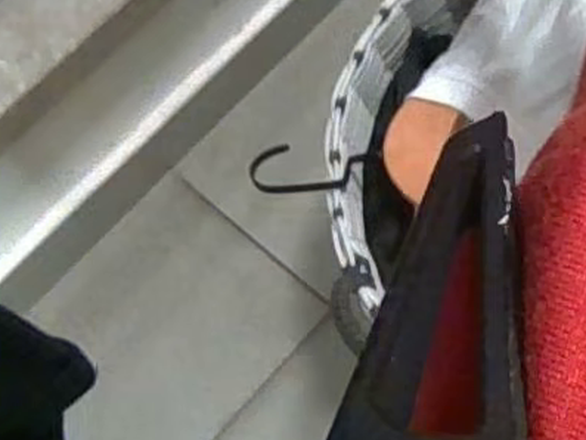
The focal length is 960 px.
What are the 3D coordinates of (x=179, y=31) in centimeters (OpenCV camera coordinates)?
(-10.3, -17.9, 94.6)

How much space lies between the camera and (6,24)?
83.3 centimetres

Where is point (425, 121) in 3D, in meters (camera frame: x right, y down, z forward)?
(0.095, -0.069, 0.674)

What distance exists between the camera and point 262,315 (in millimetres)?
1009

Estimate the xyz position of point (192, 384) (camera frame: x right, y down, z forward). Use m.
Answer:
(-0.094, 0.164, 0.998)

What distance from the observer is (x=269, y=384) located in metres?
0.983

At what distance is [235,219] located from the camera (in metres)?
1.050

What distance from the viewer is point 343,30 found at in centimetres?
109.9

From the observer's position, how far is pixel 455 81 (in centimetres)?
67.5

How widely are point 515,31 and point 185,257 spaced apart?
1.604 feet

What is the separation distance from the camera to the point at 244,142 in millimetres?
1076

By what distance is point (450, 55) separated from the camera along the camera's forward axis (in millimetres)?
684

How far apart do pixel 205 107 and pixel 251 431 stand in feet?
1.121

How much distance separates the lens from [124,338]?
1027mm

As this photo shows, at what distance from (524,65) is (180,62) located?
41.3 cm
